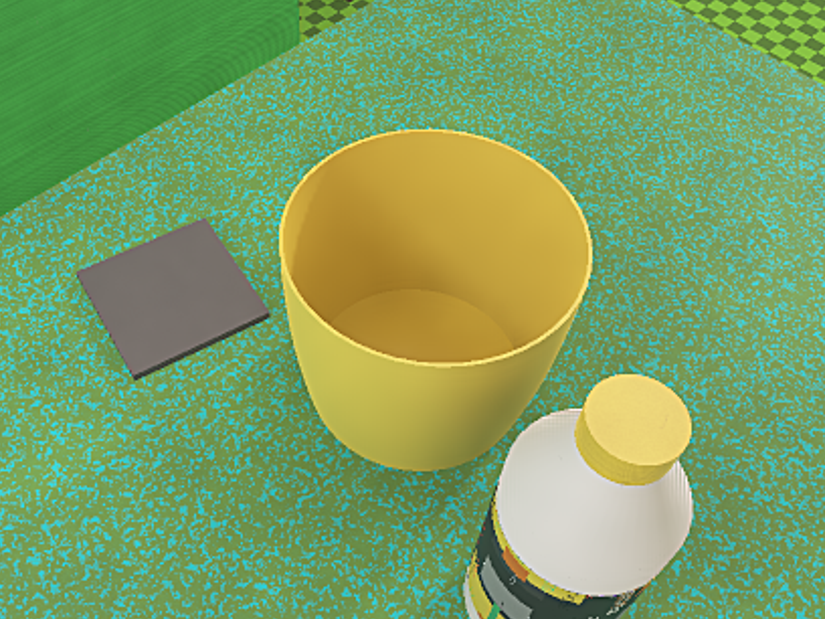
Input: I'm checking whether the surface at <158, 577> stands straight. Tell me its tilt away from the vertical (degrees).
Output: 90
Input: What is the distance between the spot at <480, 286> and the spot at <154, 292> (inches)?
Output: 7
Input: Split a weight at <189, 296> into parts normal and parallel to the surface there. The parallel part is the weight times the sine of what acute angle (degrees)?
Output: 0
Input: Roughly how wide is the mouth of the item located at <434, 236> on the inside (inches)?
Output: 5
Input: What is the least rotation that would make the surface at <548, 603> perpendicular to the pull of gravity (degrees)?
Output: 90
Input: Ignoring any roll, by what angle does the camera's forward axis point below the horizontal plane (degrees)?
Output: 53
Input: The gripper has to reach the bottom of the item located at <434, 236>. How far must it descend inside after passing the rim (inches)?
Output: 4
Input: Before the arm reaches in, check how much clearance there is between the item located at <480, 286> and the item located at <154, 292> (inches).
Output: 1
